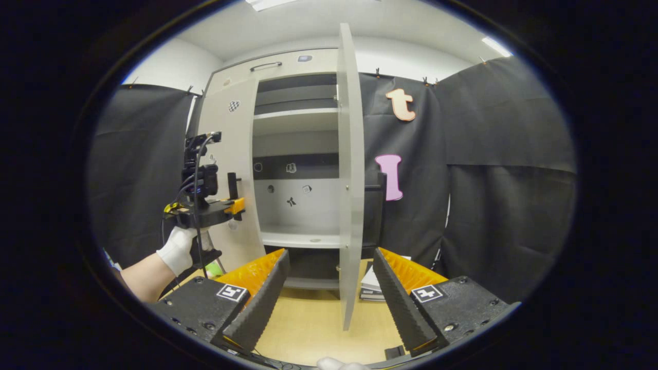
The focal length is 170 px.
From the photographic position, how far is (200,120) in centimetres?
39.4

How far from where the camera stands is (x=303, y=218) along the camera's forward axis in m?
0.79

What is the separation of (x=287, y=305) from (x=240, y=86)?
990mm

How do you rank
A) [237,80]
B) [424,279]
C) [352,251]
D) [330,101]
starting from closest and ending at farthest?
[424,279] → [352,251] → [237,80] → [330,101]

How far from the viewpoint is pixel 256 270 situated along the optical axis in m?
0.10

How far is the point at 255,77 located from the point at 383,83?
0.91m

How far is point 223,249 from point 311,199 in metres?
0.47

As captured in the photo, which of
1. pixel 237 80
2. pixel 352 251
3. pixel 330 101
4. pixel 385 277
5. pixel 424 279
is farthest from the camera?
pixel 330 101

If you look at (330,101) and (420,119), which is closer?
(330,101)

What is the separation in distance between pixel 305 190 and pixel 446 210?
967 mm

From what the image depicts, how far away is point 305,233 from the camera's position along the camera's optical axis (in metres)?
0.66

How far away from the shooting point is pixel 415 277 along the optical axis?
0.284ft

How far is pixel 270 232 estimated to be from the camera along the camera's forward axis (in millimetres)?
653

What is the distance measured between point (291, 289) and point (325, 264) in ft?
0.84

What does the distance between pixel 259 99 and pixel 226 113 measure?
0.839 feet

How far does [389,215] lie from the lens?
3.298 ft

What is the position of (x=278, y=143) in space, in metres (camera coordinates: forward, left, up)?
(0.706, 0.239, 0.239)

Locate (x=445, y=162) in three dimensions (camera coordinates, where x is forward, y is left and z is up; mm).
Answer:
(906, -772, 205)

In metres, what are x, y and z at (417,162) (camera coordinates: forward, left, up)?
(0.948, -0.557, 0.196)

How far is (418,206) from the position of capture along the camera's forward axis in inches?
38.59

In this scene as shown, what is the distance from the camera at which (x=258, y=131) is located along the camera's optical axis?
1.941ft

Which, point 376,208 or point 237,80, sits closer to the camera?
point 237,80

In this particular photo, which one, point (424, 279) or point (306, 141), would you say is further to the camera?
point (306, 141)
